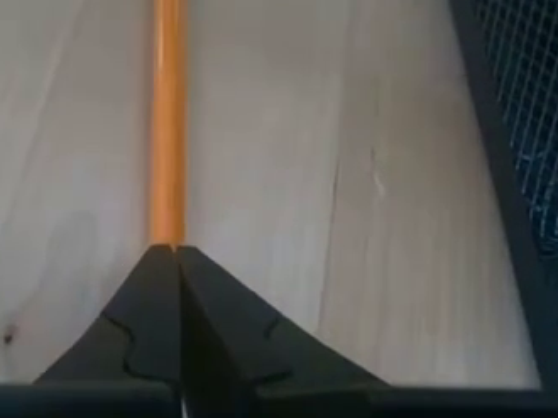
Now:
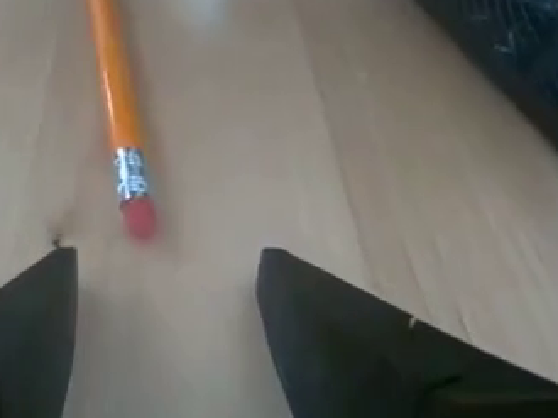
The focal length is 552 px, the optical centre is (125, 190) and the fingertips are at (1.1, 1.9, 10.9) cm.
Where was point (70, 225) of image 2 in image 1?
[25, 318]
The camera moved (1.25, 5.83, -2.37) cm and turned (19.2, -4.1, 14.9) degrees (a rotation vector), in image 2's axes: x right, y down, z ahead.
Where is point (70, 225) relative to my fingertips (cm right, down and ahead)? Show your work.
Same point in image 1: (25, 318)
Lens distortion: small
Without the rotation = (25, 318) rotated by (-19.2, 4.1, -14.9) degrees = (121, 555)
Disparity in y = 555 − 225 = 330 px
Pixels from centre = 555 − 190 = 365 px
Depth = (focal length × move down − pixels from centre × move ahead) / disparity = (552 × 5.83 − 365 × (-2.37)) / 330 = (3218.16 − (-865.05)) / 330 = 4083.21 / 330 = 12.4 cm
Right of the camera = (x − centre x) × depth / focal length = (70 − 125) × 12.4 / 552 = -1.2 cm
Down from the camera = (y − centre y) × depth / focal length = (225 − 190) × 12.4 / 552 = 0.8 cm
From the fingertips = (right, down, depth) − fingertips = (-1.2, 0.8, 12.4) − (1.1, 1.9, 10.9) = (-2.3, -1.1, 1.5) cm
Between the fingers? no
